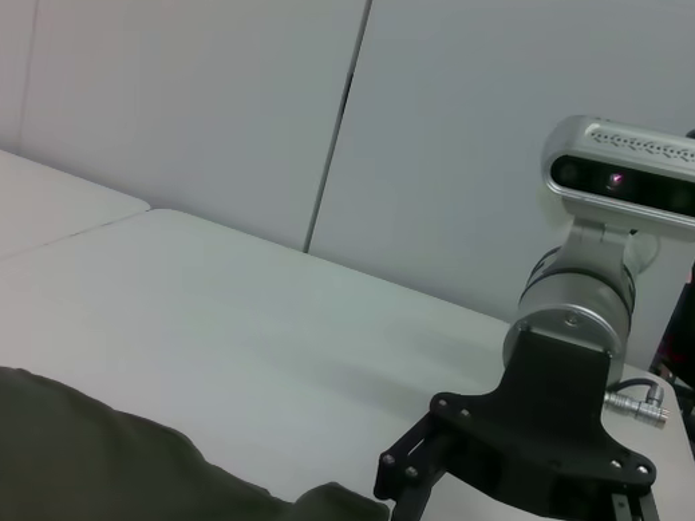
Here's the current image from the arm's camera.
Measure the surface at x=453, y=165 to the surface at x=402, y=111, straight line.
I'd say 7.8 cm.

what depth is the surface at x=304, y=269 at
I'd say 86.8 cm.

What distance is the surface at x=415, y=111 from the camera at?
Around 86.7 cm.

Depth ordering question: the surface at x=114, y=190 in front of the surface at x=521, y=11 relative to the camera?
no

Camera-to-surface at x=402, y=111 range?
About 87.0 cm from the camera.

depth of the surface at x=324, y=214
Estimated at 91.8 cm.

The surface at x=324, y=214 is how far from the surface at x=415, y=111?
It comes to 15.2 cm.

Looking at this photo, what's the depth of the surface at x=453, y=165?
Somewhere near 87.2 cm.

